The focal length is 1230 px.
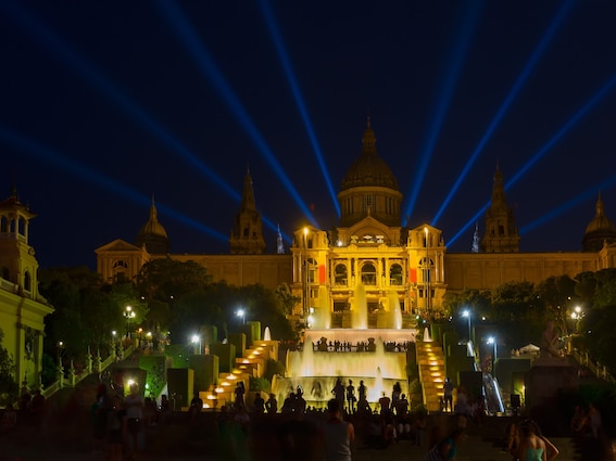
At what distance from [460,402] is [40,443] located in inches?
483

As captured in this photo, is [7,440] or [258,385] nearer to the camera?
[7,440]

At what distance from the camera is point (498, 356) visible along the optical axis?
64918mm

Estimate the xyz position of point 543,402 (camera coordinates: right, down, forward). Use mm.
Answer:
(6471, 4742, 33755)

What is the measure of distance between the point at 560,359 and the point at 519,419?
2792mm

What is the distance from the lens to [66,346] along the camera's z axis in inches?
2598

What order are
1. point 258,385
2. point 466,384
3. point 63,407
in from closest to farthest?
point 63,407 < point 466,384 < point 258,385

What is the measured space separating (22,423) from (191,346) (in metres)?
27.7

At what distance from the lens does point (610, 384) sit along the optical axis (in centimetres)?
3340

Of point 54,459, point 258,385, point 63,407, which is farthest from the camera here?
point 258,385

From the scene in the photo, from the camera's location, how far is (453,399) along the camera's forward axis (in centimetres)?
4941

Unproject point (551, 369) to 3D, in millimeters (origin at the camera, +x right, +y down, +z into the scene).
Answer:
(6674, 3814, 33726)

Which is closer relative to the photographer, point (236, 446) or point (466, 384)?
point (236, 446)

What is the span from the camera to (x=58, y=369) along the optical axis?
59.0 m

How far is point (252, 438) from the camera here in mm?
29457

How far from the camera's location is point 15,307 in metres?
57.6

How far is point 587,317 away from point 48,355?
98.5 ft

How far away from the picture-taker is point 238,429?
95.9ft

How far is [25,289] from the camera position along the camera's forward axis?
60891 mm

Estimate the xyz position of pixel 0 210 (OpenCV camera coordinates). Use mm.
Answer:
(-15533, -988, 61845)

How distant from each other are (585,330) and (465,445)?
128 feet

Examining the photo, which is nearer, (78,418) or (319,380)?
(78,418)

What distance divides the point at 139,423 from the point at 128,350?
146 ft
